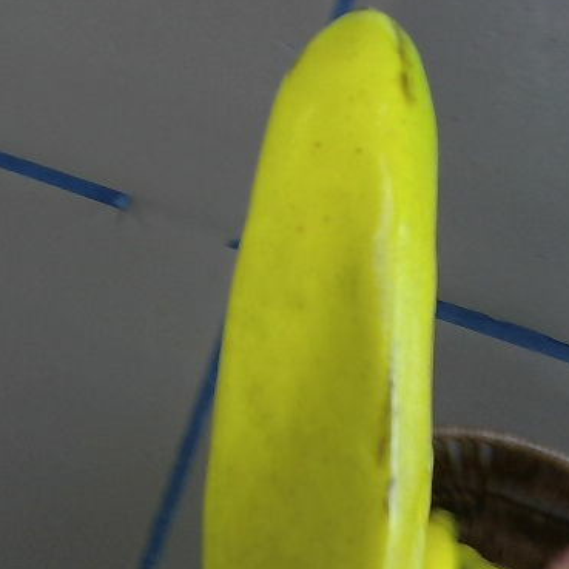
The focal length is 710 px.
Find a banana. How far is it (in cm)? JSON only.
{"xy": [318, 464], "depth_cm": 11.4}
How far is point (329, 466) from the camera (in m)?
0.11
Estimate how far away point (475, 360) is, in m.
0.38
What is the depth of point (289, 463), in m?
0.12
